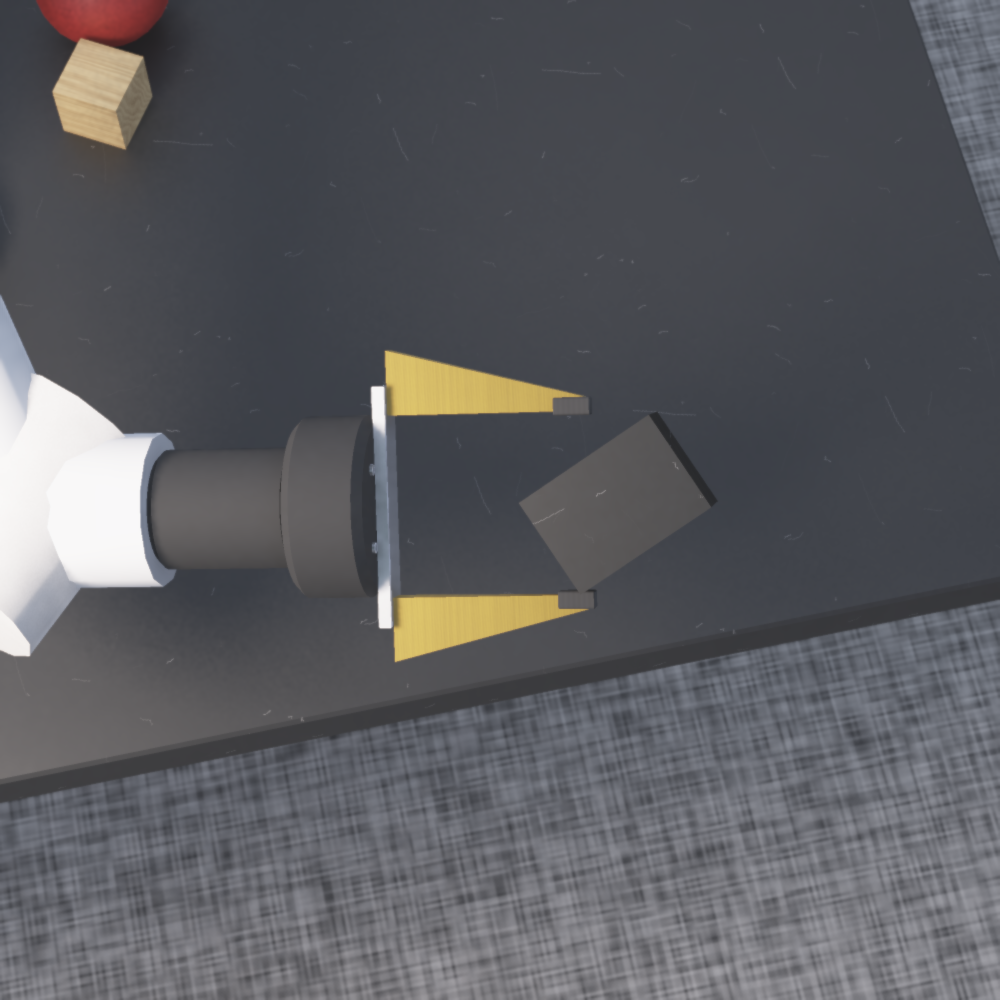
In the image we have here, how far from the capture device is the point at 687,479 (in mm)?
1063

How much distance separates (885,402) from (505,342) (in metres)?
0.205

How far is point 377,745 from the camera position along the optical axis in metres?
2.142

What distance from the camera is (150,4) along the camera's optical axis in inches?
54.86

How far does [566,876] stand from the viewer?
209.1cm

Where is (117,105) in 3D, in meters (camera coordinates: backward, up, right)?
(-1.371, 0.216, -0.209)

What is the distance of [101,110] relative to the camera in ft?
4.508

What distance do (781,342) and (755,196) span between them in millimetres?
93

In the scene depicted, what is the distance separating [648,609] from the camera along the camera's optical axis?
1.280 meters

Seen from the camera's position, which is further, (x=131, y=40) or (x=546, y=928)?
(x=546, y=928)

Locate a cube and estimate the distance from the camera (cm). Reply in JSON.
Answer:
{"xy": [102, 93], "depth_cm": 137.4}

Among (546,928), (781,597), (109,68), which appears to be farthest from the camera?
(546,928)

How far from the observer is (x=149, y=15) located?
4.588 ft

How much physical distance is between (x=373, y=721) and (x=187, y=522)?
223 mm

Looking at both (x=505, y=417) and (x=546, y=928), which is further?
(x=546, y=928)

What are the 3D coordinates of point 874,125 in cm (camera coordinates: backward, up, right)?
(-140.5, 21.0, 21.0)

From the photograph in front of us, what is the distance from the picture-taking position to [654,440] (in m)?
1.064

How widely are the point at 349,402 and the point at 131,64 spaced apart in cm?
23.0
